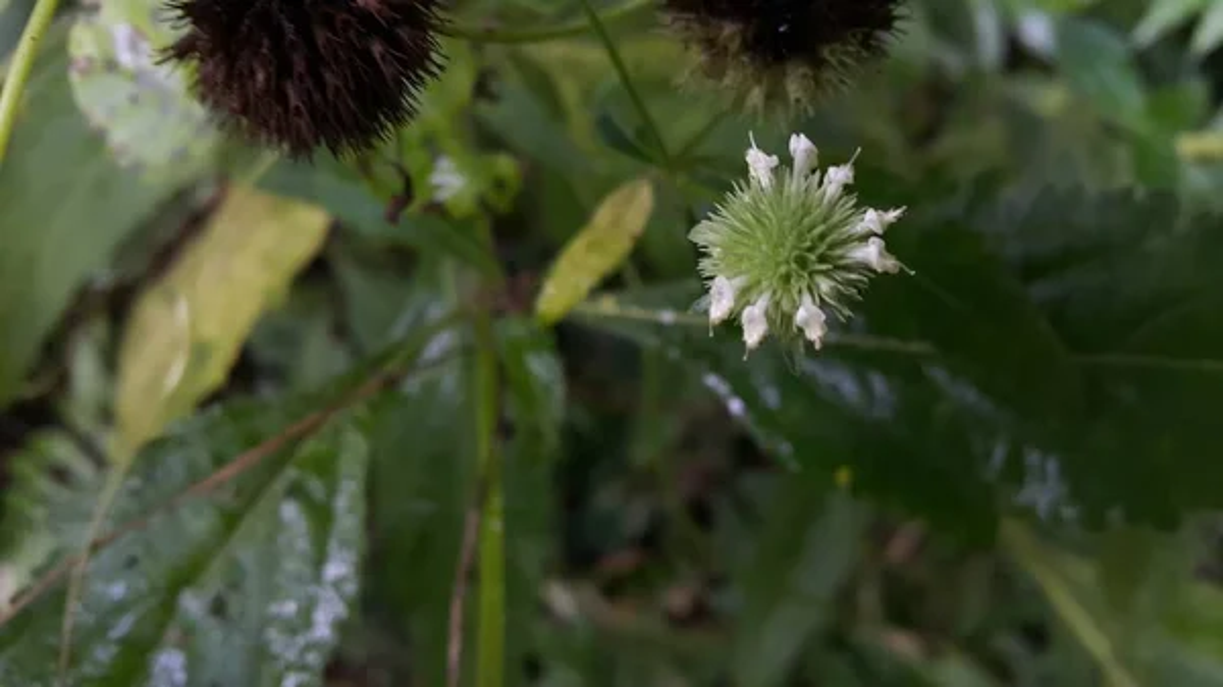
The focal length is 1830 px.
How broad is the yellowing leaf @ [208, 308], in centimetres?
Maybe 1.5 cm.
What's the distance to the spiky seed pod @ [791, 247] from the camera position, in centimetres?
16.8 cm.
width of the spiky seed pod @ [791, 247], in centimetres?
Roughly 2.0 cm.
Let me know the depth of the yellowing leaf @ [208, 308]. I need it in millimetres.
The camera is 271 mm from the yellowing leaf @ [208, 308].
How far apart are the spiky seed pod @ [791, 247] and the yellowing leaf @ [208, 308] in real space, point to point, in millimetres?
Close to 128 mm.
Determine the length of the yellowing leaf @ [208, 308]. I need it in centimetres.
I'd say 4.6 cm.
